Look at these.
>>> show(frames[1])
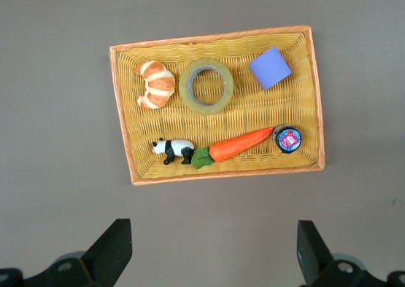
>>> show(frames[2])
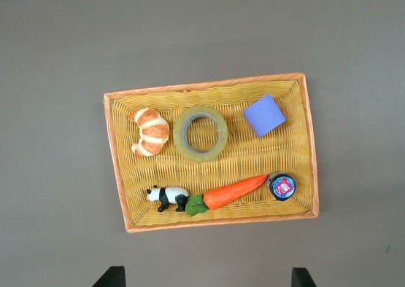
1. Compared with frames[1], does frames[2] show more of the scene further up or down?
Up
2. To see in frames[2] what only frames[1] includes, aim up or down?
Down
